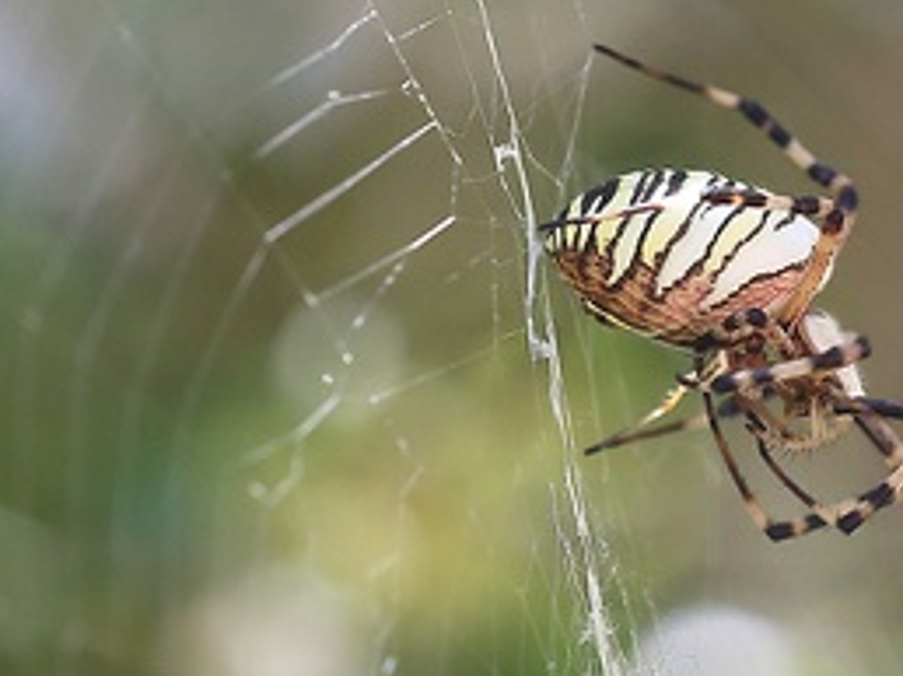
Input: What's the camera depth reading for the spot at pixel <624, 278>, in cm? A rough figure will do. Just the number.
Output: 16
Input: distance from camera to the spider, in cm? A rough figure will do. Just the number.
Output: 17
Input: Calculate the distance from the spider at pixel <743, 313> to the spot at pixel <628, 215>. Report lengths in cm. A rough figure will do. Just the number.
Output: 2
